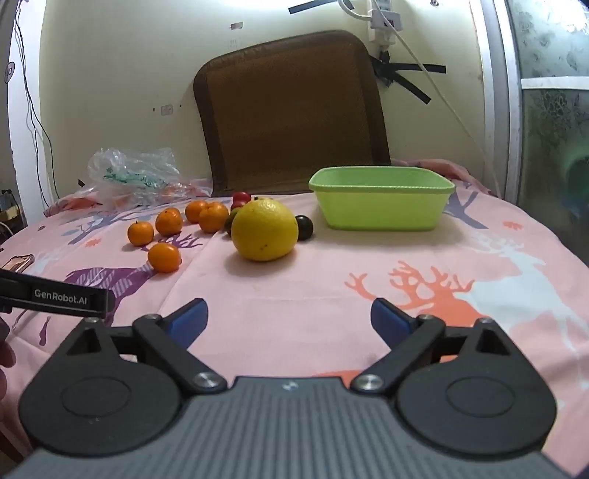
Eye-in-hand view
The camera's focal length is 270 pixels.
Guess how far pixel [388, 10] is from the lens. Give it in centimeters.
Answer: 39.1 centimeters.
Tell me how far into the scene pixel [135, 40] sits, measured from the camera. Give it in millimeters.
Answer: 501 millimeters.
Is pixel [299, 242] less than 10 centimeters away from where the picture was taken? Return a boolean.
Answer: False
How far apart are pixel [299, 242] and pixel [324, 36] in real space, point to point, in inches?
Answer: 18.0 inches.
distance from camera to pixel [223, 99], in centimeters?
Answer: 54.0 centimeters.
